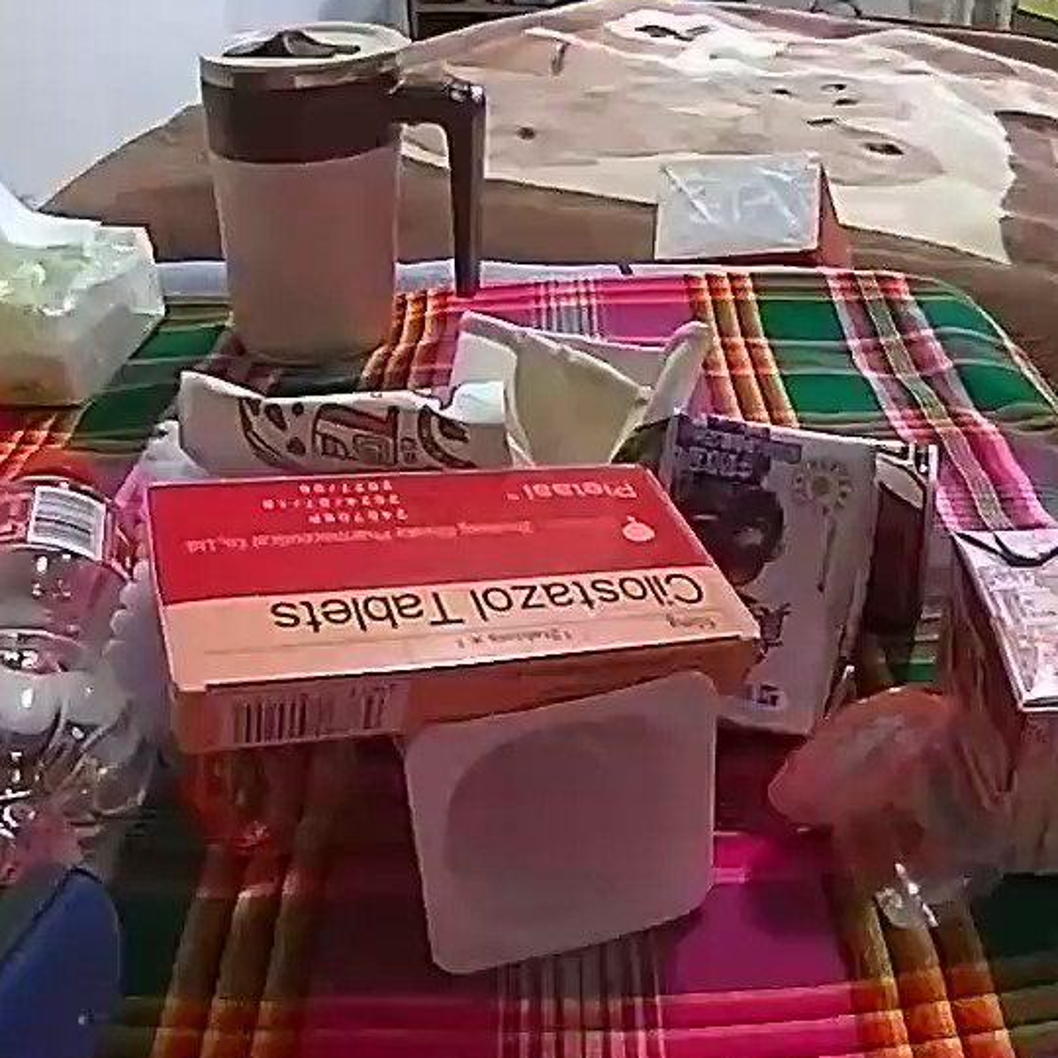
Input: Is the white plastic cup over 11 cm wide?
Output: No.
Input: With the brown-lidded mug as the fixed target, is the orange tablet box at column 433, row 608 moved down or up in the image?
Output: up
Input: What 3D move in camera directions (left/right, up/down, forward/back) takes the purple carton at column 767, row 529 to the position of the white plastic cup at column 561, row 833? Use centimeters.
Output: 4.6 left, 5.9 down, 5.1 back
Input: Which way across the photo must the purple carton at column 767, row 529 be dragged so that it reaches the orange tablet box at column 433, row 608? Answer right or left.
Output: left
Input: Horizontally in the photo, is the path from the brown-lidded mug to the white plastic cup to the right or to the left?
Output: right
